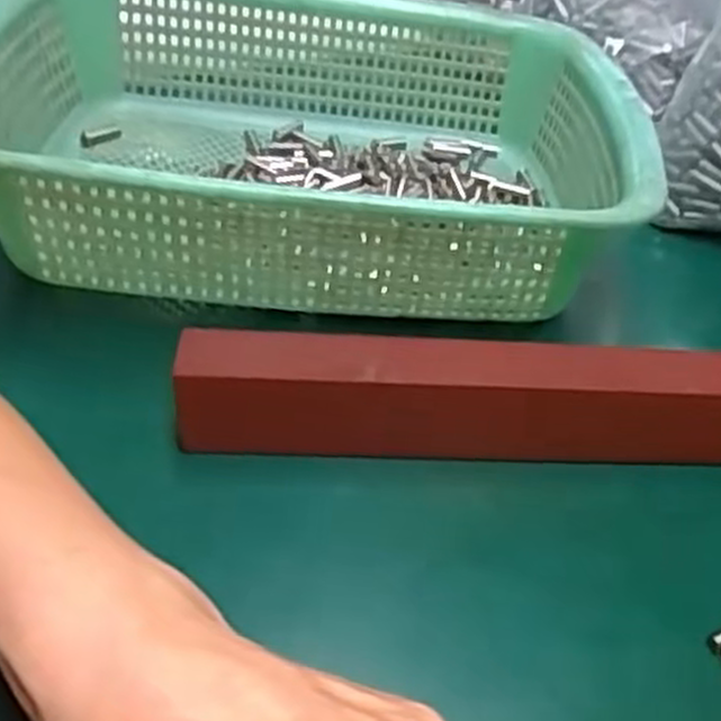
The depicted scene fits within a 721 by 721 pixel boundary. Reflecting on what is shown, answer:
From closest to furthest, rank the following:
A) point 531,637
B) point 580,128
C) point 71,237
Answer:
point 531,637 < point 71,237 < point 580,128

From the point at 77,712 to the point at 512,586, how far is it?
15.4 cm

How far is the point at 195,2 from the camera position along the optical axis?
1.630ft

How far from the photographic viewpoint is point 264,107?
0.528m

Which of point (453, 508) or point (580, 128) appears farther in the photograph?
point (580, 128)

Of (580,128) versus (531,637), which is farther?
(580,128)

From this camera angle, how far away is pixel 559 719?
25.7cm

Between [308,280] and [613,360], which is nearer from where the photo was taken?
[613,360]

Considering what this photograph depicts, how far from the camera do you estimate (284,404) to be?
1.047ft

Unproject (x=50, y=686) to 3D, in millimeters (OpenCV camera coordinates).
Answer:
(-65, 70, 195)

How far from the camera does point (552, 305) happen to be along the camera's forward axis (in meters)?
0.395

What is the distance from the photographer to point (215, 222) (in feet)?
1.142

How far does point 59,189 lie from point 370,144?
0.214 metres

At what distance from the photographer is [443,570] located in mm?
301

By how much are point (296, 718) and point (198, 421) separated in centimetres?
15.8

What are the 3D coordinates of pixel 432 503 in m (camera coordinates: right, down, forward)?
(0.027, 0.053, 0.326)

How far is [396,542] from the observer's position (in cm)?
31.0

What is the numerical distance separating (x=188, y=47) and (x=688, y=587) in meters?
0.387

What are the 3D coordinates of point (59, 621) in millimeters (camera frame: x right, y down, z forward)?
(-66, 58, 205)

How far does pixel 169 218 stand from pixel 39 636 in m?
0.186

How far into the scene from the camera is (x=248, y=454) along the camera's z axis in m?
0.337

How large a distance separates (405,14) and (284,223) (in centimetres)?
21.0

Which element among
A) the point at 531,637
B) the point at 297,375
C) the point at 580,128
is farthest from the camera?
the point at 580,128
